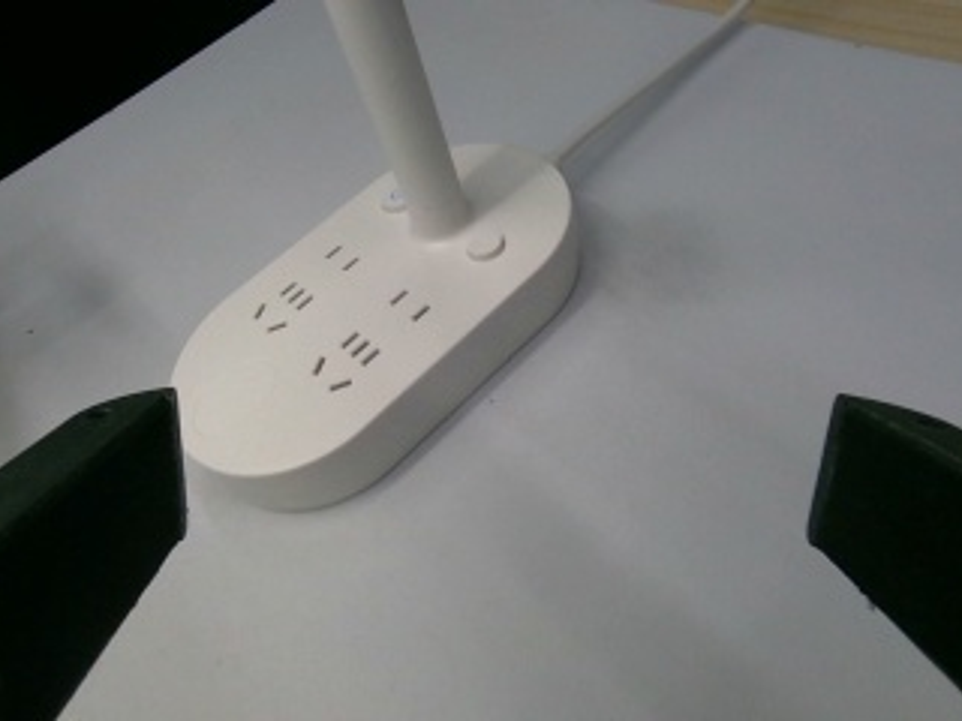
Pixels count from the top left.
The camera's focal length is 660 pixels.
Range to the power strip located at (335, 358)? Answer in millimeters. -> Somewhere near 234 mm.
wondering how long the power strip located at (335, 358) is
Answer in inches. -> around 7 in
